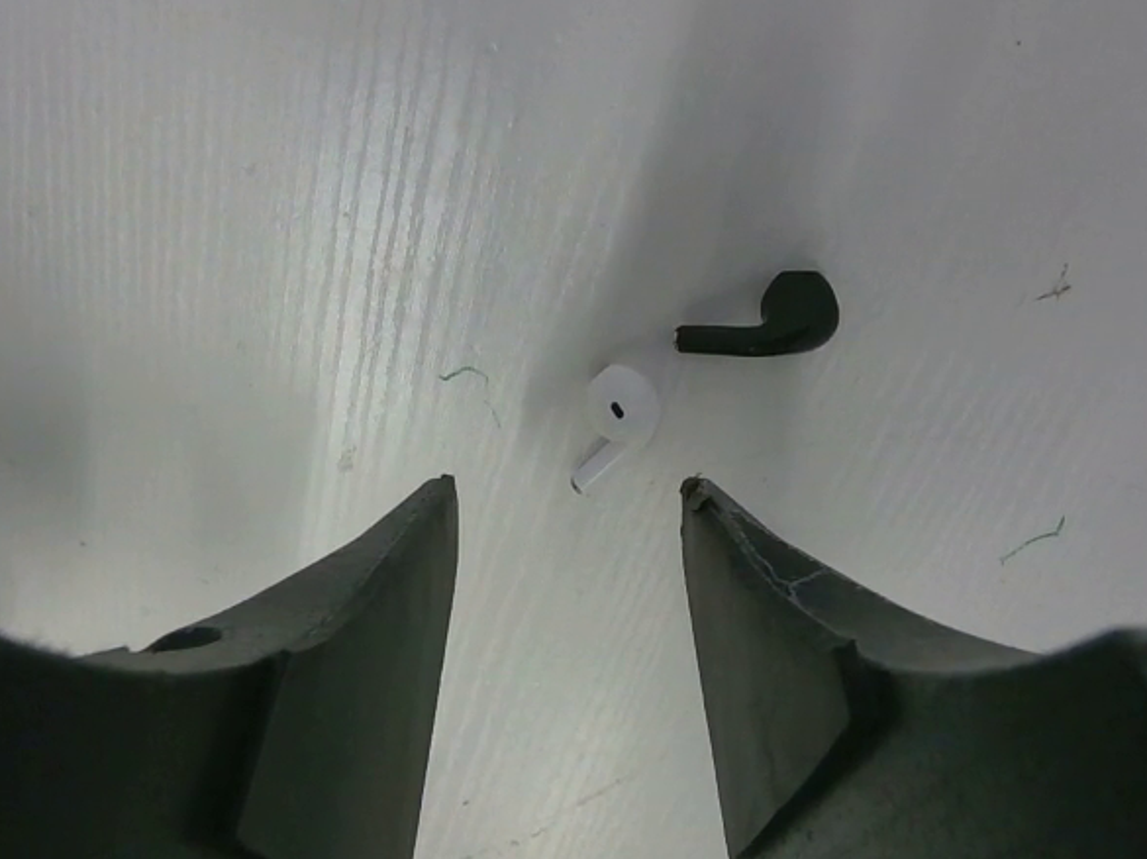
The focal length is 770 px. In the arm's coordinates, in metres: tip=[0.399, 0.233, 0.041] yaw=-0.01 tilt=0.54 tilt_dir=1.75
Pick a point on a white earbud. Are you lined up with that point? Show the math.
White earbud: pixel (618, 410)
Spot straight below the gripper: (582, 438)
Error right in the image ≈ 0.008 m
Error up in the image ≈ 0.009 m
Image right, in the arm's axes = (cos(yaw), sin(yaw)) = (cos(-0.01), sin(-0.01)) = (1.000, -0.010)
Image up, in the arm's axes = (-sin(yaw), cos(yaw)) = (0.010, 1.000)
Move = error right * image right + error up * image up = 0.008 * (1.000, -0.010) + 0.009 * (0.010, 1.000) = (0.008, 0.009) m
New position = tip + move = (0.399, 0.233) + (0.008, 0.009) = (0.407, 0.242) m
Distance to move = sqrt(0.008^2 + 0.009^2) = 0.012 m
Lined up (within 0.02 m)? 0.012 < 0.02, so yes
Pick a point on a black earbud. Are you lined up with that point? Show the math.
Black earbud: pixel (771, 322)
Spot straight below the gripper: (582, 438)
Error right in the image ≈ 0.039 m
Error up in the image ≈ 0.030 m
Image right, in the arm's axes = (cos(yaw), sin(yaw)) = (cos(-0.01), sin(-0.01)) = (1.000, -0.010)
Image up, in the arm's axes = (-sin(yaw), cos(yaw)) = (0.010, 1.000)
Move = error right * image right + error up * image up = 0.039 * (1.000, -0.010) + 0.030 * (0.010, 1.000) = (0.039, 0.030) m
New position = tip + move = (0.399, 0.233) + (0.039, 0.030) = (0.438, 0.263) m
Distance to move = sqrt(0.039^2 + 0.030^2) = 0.049 m
Lined up (within 0.02 m)? 0.049 >= 0.02, so no
